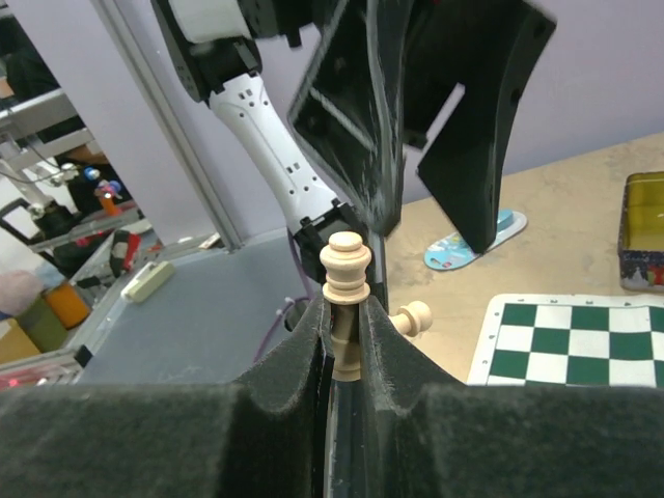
From the camera's point of view, how much farther is the surface at (570, 107) than the surface at (241, 349)? Use millimeters. Answer in JSON.
Answer:
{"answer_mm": 115}
Based on this photo, what's the distance between the surface at (549, 189) and the surface at (35, 353)? Use millimeters. Answer in JSON.
Answer:
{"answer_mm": 2715}
What distance separates the surface at (549, 189) from the camera? Use millimeters. Answer in JSON.
Answer:
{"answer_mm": 708}
